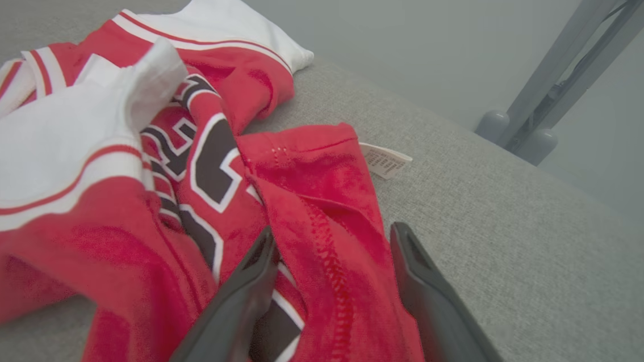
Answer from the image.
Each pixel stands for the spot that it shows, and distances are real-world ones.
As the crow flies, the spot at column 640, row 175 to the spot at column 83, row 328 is 59.6 centimeters.
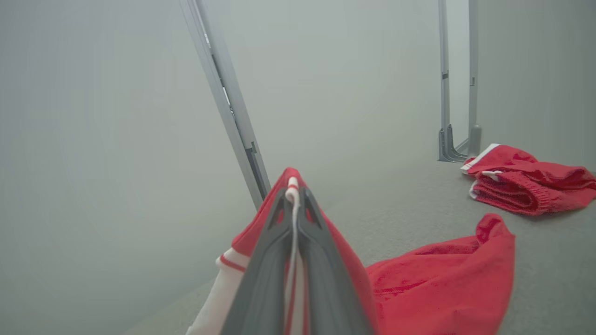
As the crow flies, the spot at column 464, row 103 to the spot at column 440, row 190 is 93.4 centimeters.
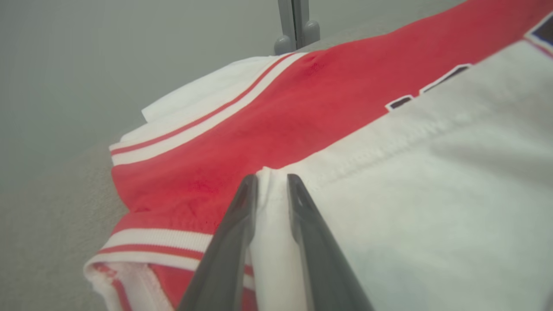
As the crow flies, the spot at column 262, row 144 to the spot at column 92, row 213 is 12.0 centimeters.
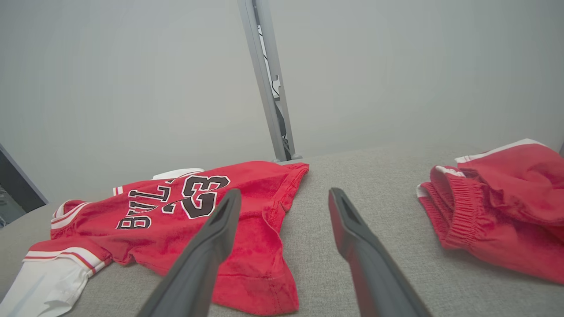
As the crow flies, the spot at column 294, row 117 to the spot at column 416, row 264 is 55.9 centimeters.
